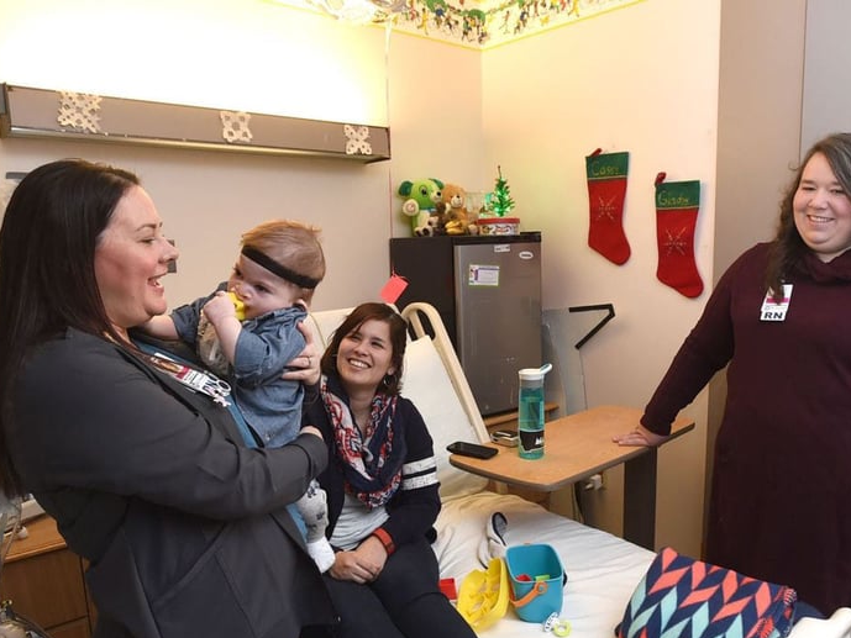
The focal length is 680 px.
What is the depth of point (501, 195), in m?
3.191
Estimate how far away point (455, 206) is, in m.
3.229
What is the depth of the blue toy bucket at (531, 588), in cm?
162.6
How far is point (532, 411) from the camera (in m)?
1.991
